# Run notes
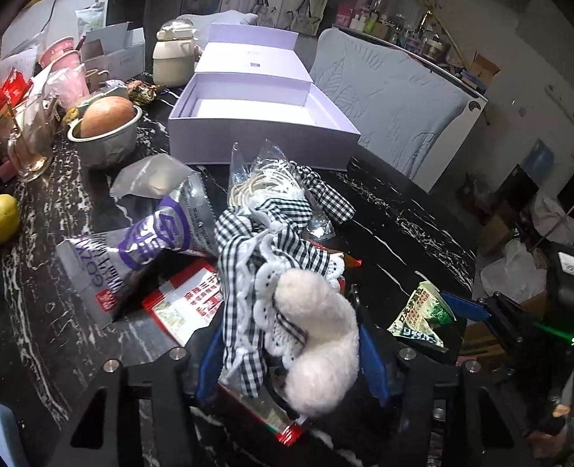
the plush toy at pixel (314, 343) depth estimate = 8.1 cm
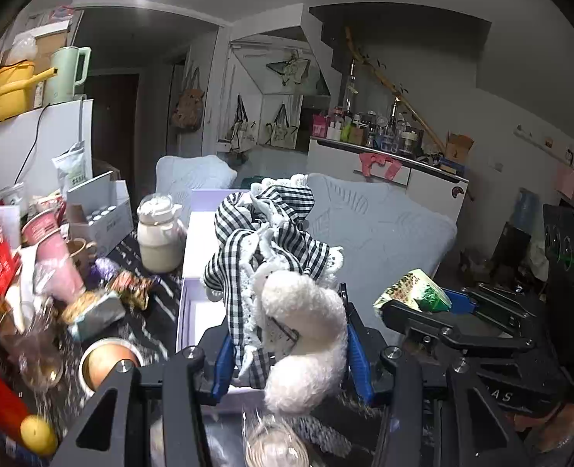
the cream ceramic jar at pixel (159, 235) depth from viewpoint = 42.1 cm
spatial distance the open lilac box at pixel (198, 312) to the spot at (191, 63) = 245.6 cm
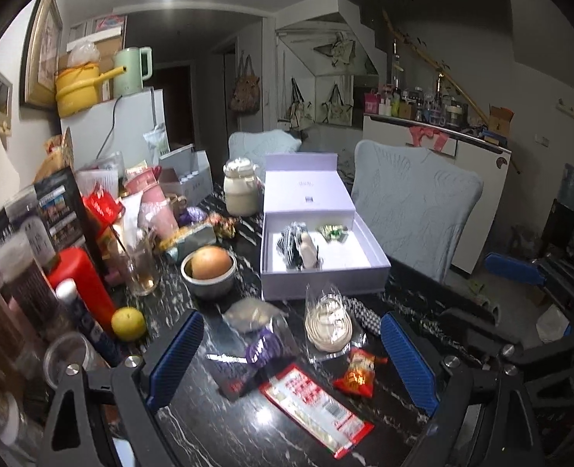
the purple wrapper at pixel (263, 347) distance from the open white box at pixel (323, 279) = 15.7 cm
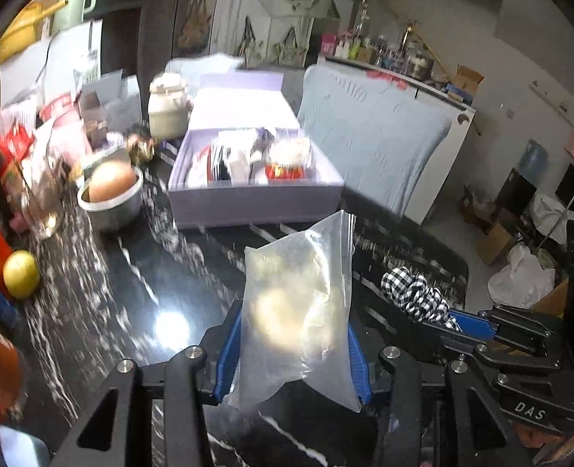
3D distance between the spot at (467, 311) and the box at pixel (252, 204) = 151.1 cm
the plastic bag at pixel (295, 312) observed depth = 9.2 cm
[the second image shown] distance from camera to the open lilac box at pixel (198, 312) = 37.9 cm
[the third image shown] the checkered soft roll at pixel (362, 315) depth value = 32.4 cm
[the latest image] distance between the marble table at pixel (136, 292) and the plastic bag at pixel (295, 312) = 19.5 cm
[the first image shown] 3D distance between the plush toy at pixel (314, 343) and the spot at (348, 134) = 24.4 cm
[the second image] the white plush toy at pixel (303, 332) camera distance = 7.7 cm
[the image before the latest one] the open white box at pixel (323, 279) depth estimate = 37.5 cm
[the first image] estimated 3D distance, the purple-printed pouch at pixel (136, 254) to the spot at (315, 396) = 12.5 cm
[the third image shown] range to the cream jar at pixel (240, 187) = 60.5 cm
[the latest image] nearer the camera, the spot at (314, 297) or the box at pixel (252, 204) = the spot at (314, 297)
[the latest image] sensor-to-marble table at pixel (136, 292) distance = 20.3 cm
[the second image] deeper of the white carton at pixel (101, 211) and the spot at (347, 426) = the white carton at pixel (101, 211)
